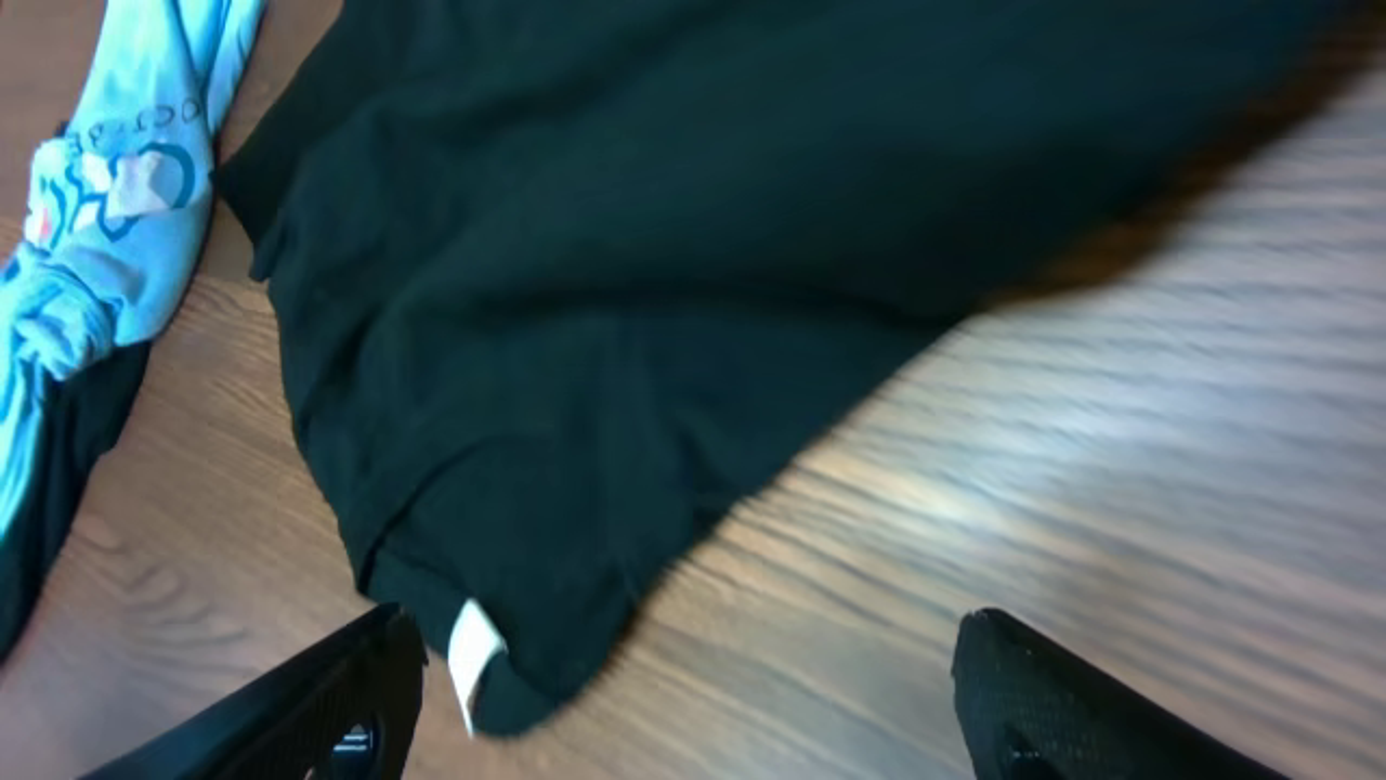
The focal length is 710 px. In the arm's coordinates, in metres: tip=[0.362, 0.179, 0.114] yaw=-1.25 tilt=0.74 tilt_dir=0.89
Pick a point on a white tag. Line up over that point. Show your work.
White tag: pixel (473, 642)
Spot straight below the gripper: (877, 576)
Gap right in the picture ≈ -0.133 m
Gap up in the picture ≈ -0.026 m
Picture right, in the arm's axes = (cos(yaw), sin(yaw)) = (cos(-1.25), sin(-1.25)) = (0.315, -0.949)
Picture up, in the arm's axes = (-sin(yaw), cos(yaw)) = (0.949, 0.315)
Move = gap right * picture right + gap up * picture up = -0.133 * (0.315, -0.949) + (-0.026) * (0.949, 0.315) = (-0.067, 0.118) m
New position = tip + move = (0.362, 0.179) + (-0.067, 0.118) = (0.295, 0.297) m
Length of the move = sqrt((-0.067)^2 + 0.118^2) = 0.136 m
Lined up before the move (within 0.02 m)? 0.136 >= 0.02, so no
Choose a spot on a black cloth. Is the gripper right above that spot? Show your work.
Black cloth: pixel (546, 224)
Spot straight below the gripper: (877, 576)
Gap right in the picture ≈ -0.100 m
Gap up in the picture ≈ 0.114 m
Picture right, in the arm's axes = (cos(yaw), sin(yaw)) = (cos(-1.25), sin(-1.25)) = (0.315, -0.949)
Picture up, in the arm's axes = (-sin(yaw), cos(yaw)) = (0.949, 0.315)
Move = gap right * picture right + gap up * picture up = -0.100 * (0.315, -0.949) + 0.114 * (0.949, 0.315) = (0.077, 0.131) m
New position = tip + move = (0.362, 0.179) + (0.077, 0.131) = (0.439, 0.310) m
Length of the move = sqrt(0.077^2 + 0.131^2) = 0.152 m
Lined up (within 0.02 m)? 0.152 >= 0.02, so no
